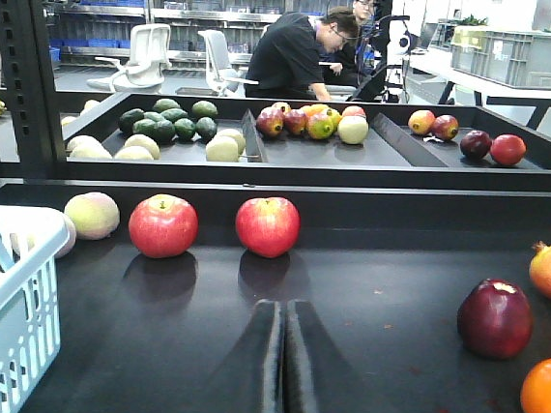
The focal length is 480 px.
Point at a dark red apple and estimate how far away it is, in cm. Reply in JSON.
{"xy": [494, 314], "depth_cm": 50.8}
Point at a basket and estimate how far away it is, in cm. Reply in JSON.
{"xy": [17, 323], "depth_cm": 40.9}
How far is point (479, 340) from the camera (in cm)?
52.0
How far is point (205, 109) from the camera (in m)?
1.503
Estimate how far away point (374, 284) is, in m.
0.681
